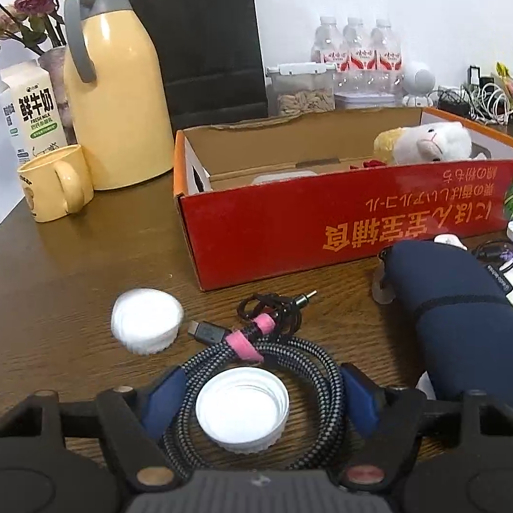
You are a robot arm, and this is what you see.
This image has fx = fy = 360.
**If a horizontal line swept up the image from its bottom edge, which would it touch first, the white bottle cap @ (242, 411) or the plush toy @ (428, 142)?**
the white bottle cap

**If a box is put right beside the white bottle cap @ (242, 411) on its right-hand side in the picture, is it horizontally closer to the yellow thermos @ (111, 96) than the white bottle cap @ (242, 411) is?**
no

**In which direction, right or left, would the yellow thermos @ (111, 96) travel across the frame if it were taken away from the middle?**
left

